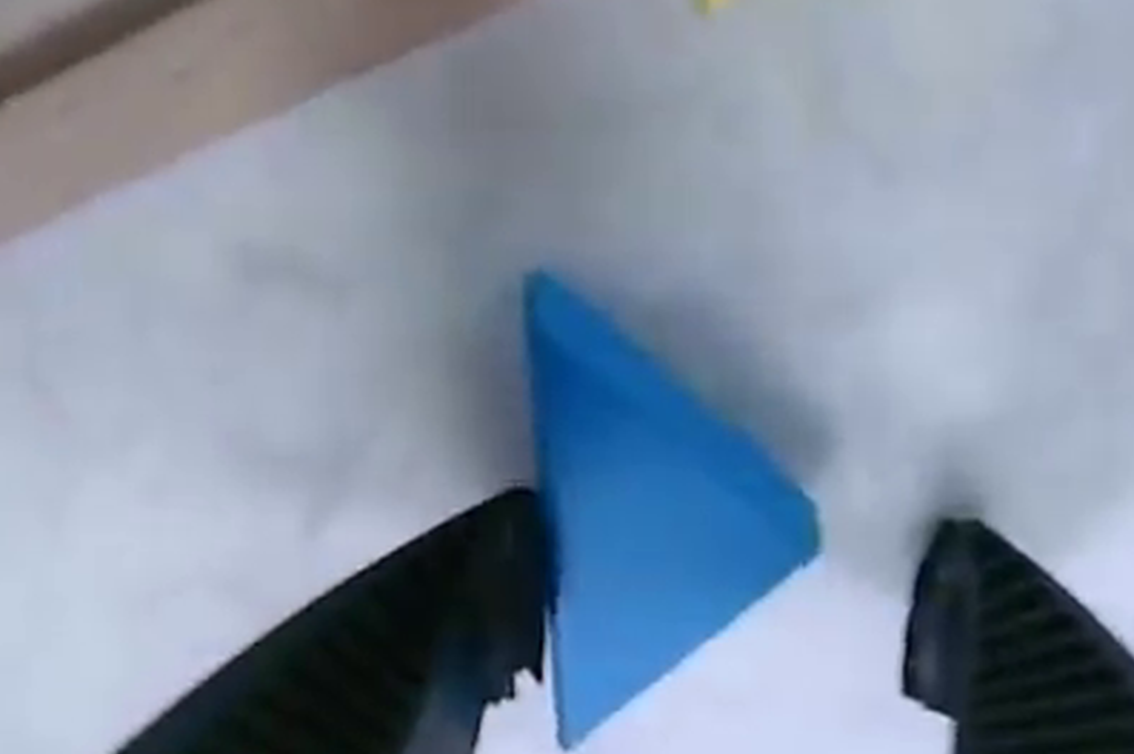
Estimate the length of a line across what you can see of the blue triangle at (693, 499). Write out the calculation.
Actual size ~ 2.3 cm
Endpoints: (543, 512), (802, 491)
Size in the image = sqrt((802 - 543)**2 + (512 - 491)**2) = 260 px
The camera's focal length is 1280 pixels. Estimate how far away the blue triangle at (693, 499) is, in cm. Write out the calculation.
Depth = focal length * actual size / size in the image = 1280 * 2.3 / 260 = 11.3 cm
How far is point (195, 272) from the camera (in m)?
0.113
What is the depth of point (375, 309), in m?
0.113
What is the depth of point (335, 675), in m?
0.096
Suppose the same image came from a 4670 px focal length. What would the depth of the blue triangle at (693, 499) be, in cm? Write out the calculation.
Depth = focal length * actual size / size in the image = 4670 * 2.3 / 260 = 41.3 cm
